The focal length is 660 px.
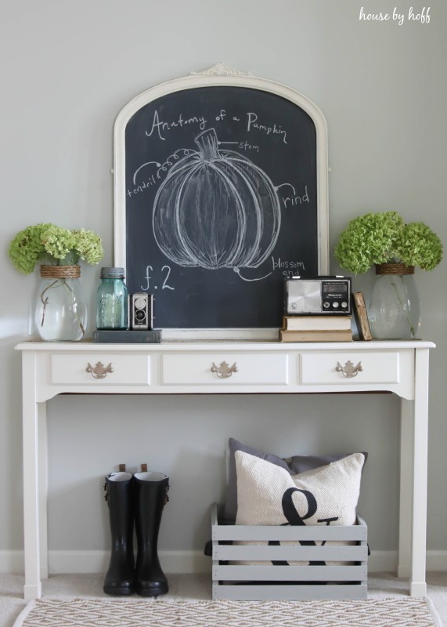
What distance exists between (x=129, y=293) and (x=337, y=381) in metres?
0.85

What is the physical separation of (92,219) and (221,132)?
1.97 feet

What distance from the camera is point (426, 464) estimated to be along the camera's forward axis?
229cm

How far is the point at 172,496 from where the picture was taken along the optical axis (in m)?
2.58

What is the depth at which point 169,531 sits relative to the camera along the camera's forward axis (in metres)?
2.59

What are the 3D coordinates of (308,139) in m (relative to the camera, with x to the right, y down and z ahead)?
(0.32, -0.66, 2.52)

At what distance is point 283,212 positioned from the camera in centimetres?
252

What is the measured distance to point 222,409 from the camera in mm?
2578

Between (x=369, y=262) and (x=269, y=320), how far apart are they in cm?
43

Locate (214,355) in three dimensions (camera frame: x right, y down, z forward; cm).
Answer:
(-3, 14, 226)

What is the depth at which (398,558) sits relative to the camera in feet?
8.37

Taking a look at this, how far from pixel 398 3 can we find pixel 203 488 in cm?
202

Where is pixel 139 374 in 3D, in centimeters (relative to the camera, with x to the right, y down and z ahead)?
(-29, 21, 227)

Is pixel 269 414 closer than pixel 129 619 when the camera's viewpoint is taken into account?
No

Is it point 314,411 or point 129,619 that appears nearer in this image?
point 129,619

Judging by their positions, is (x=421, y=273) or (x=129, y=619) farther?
(x=421, y=273)

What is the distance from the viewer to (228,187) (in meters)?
2.53

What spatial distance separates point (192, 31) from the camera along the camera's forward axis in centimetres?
251

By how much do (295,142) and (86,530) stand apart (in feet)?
5.63

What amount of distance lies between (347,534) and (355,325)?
788mm

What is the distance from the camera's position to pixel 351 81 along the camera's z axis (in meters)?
2.53
